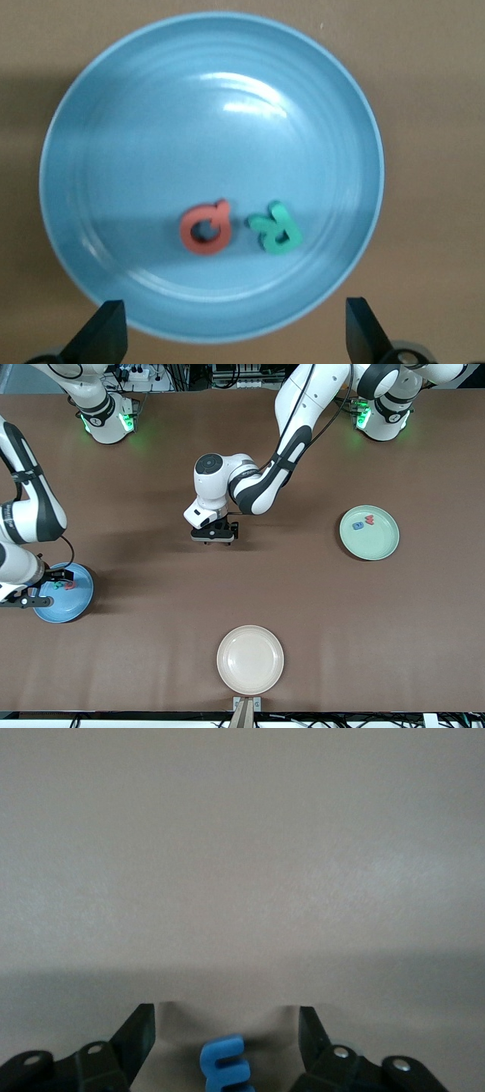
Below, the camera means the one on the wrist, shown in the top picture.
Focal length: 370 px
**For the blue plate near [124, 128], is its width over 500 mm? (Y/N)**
N.

